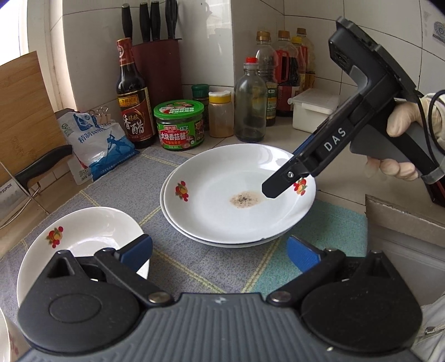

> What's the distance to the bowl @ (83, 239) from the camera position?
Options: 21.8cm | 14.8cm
21.8cm
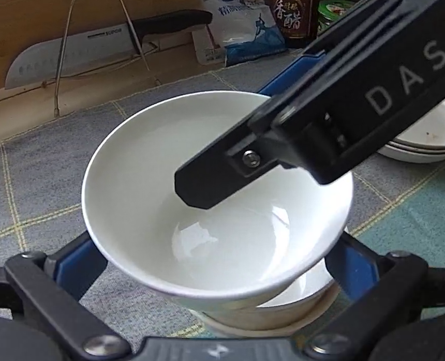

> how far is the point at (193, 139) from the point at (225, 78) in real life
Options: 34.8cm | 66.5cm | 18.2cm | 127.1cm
34.8cm
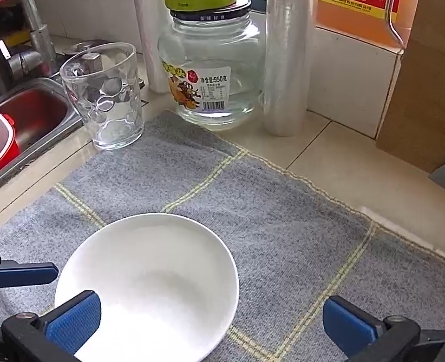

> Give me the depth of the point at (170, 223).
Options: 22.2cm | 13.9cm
22.2cm
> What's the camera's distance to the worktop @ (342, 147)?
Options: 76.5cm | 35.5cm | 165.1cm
35.5cm
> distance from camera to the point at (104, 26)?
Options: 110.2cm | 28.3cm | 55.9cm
55.9cm
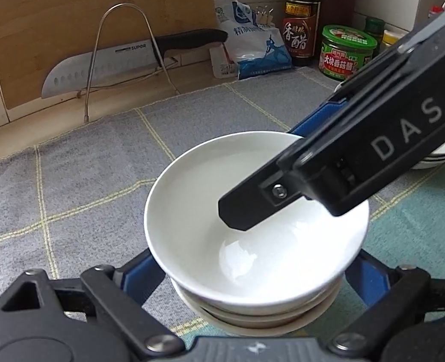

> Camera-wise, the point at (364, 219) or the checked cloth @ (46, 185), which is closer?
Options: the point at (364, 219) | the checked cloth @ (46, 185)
the point at (364, 219)
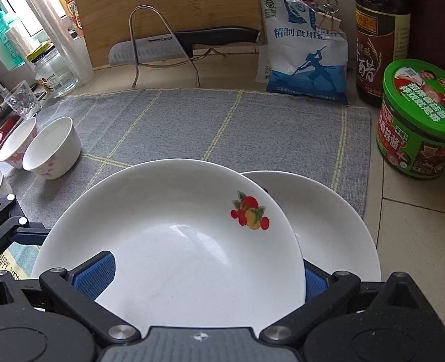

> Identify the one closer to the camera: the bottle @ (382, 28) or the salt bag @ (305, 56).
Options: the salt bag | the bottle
the bottle
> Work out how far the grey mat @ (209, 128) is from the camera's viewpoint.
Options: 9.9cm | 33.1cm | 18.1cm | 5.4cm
33.1cm
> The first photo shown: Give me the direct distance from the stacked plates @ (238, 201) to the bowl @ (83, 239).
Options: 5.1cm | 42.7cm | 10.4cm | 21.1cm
21.1cm
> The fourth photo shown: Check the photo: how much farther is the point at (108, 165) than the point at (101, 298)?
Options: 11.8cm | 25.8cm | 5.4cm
25.8cm
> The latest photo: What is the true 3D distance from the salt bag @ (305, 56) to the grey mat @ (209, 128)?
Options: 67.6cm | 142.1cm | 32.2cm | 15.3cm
15.3cm
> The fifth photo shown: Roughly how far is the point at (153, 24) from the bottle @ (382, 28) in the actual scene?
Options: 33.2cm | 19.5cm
33.2cm
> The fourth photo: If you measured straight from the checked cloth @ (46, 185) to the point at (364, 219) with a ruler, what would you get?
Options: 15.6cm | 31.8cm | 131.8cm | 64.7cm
31.8cm
